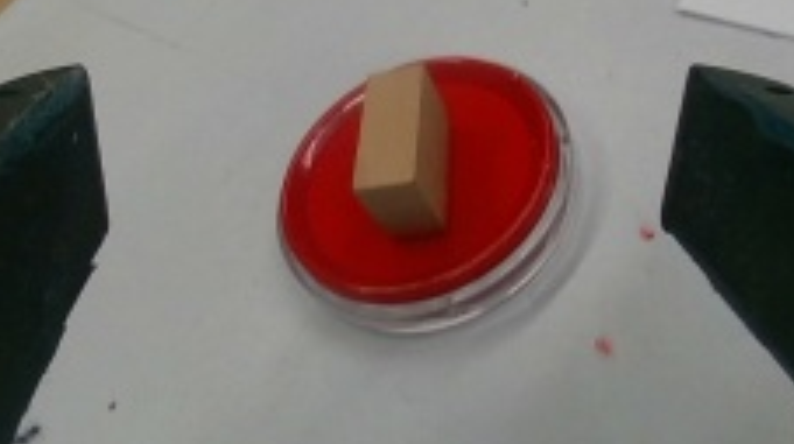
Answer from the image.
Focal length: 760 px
depth to the wooden block - 0.167 meters
the red ink dish @ (414, 284) depth value - 0.176 meters
real distance the wooden block @ (400, 176) to the red ink dish @ (414, 284) - 0.027 meters
length estimate for the wooden block - 0.040 meters
